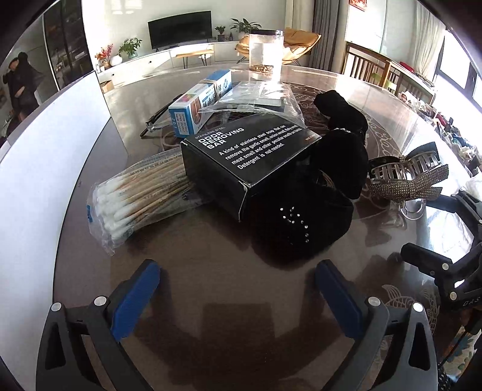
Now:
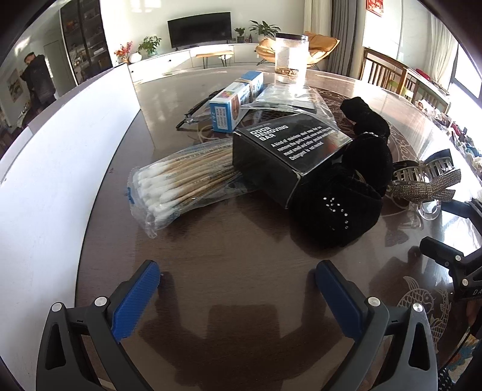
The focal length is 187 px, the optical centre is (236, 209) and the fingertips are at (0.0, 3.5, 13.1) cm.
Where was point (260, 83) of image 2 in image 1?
[227, 83]
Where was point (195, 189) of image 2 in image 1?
[148, 204]
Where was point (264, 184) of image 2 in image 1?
[218, 194]
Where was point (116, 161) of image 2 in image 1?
[84, 174]
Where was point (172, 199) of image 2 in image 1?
[126, 216]
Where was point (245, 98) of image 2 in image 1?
[210, 99]
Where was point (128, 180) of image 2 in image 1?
[88, 197]
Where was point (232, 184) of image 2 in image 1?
[185, 196]
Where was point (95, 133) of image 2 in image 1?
[64, 148]
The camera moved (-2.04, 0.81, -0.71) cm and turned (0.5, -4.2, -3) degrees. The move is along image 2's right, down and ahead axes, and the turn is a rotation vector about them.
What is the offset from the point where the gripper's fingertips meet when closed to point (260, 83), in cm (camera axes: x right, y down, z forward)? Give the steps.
In image 1: (227, 83)
Lens distortion: too large to triangulate
Estimated depth ≈ 21.3 cm
Right of the camera ≈ 3.3 cm
Down from the camera ≈ -17.3 cm
From the fingertips = (right, down, depth) - fingertips = (3.3, -17.3, 21.3) - (0.0, 3.5, 13.1) = (3.3, -20.8, 8.2) cm
Between the fingers? no
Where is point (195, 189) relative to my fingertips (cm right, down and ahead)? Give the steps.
In image 1: (148, 204)
Lens distortion: too large to triangulate
Estimated depth ≈ 12.2 cm
Right of the camera = (x - centre x) · depth / focal length = (195 - 236) · 12.2 / 187 = -2.7 cm
Down from the camera = (y - centre y) · depth / focal length = (189 - 209) · 12.2 / 187 = -1.3 cm
From the fingertips = (right, down, depth) - fingertips = (-2.7, -1.3, 12.2) - (0.0, 3.5, 13.1) = (-2.7, -4.8, -0.9) cm
Between the fingers? no
